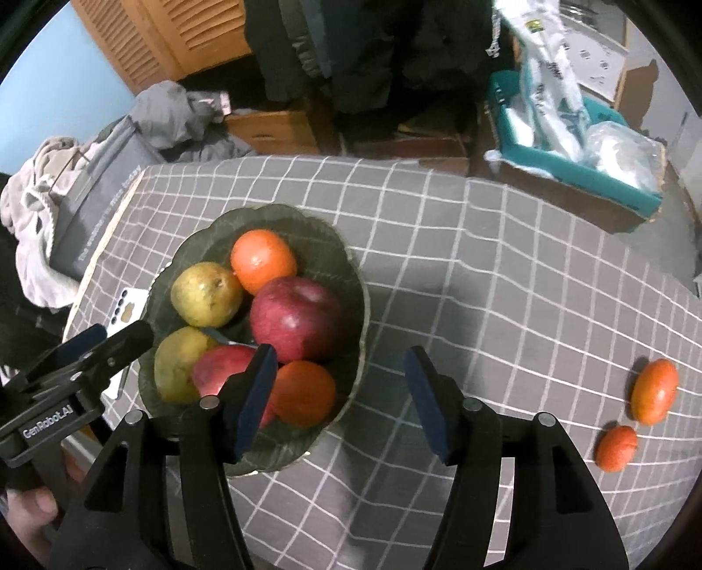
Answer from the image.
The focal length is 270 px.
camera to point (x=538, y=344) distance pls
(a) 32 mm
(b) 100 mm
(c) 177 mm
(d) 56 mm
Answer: c
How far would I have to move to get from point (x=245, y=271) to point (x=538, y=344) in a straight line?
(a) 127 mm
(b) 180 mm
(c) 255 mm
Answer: c
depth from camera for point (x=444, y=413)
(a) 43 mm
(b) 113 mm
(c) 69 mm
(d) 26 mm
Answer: c
